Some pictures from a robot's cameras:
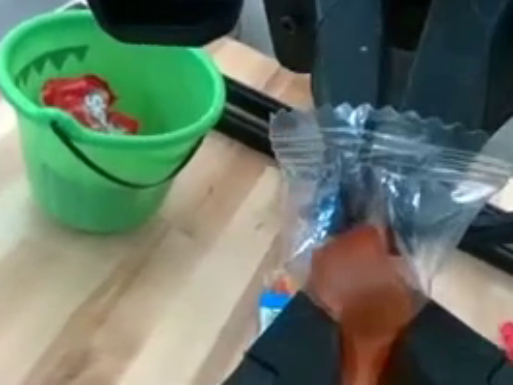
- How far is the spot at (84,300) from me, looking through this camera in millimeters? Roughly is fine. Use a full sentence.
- The camera sees the spot at (84,300) at a depth of 488 mm.
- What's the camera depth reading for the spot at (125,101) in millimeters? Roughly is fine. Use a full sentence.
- The spot at (125,101) appears at a camera distance of 563 mm.
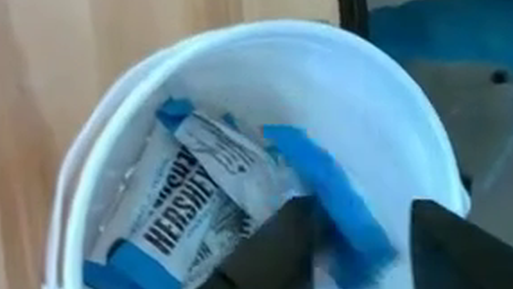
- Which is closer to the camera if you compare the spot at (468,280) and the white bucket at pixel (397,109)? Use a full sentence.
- Of the spot at (468,280) and the white bucket at pixel (397,109), the one in front from the camera's view is the spot at (468,280).
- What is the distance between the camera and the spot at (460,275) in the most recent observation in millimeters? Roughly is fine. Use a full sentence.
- Along the camera's viewing axis, the spot at (460,275) in the most recent observation is 77 mm out.
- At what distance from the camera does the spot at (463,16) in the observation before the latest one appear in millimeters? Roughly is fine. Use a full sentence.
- The spot at (463,16) in the observation before the latest one appears at a camera distance of 99 mm.
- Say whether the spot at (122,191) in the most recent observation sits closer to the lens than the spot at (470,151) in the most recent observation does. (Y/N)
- Y.
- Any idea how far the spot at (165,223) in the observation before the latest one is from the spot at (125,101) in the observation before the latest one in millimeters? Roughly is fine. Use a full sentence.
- The distance separating the spot at (165,223) in the observation before the latest one and the spot at (125,101) in the observation before the latest one is roughly 113 mm.
